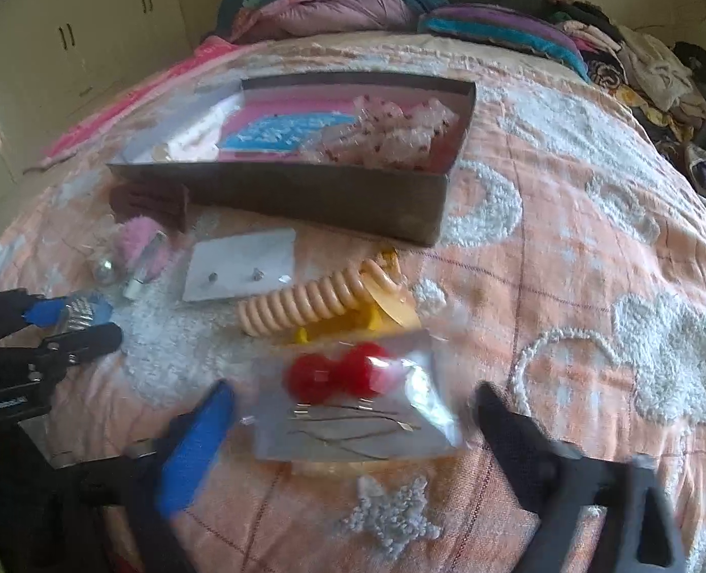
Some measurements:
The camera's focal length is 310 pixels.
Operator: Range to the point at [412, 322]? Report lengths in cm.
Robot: It's roughly 12.9 cm from the lens.
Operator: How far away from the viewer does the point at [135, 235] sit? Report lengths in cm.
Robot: It's 15.6 cm away.
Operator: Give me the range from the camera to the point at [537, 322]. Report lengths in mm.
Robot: It's 129 mm away.
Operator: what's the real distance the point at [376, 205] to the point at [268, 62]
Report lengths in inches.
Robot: Close to 24.5 in.
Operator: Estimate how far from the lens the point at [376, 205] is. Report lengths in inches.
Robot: Its depth is about 5.9 in.
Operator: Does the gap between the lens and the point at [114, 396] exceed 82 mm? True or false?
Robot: true
